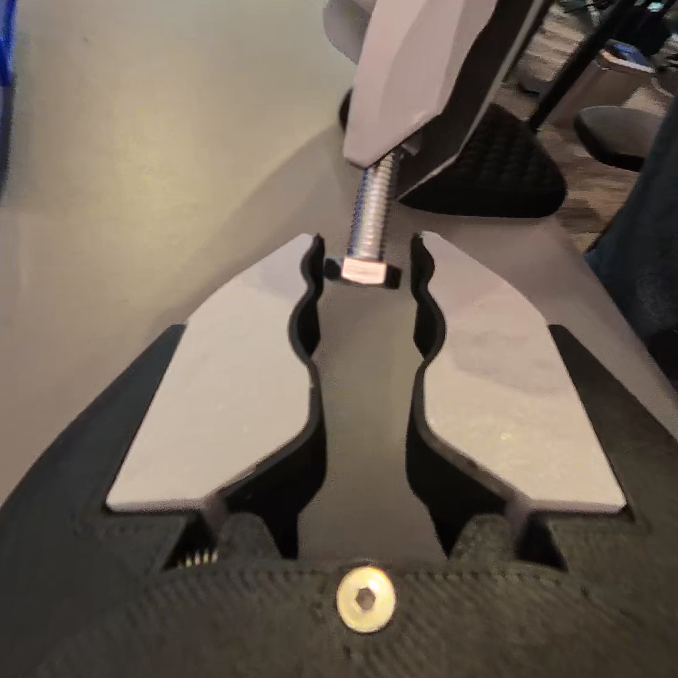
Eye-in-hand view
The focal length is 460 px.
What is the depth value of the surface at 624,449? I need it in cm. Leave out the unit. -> 6.9
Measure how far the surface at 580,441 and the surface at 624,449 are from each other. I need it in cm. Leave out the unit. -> 0.6
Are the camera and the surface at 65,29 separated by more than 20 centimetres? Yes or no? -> yes
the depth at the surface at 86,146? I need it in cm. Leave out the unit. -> 22.9
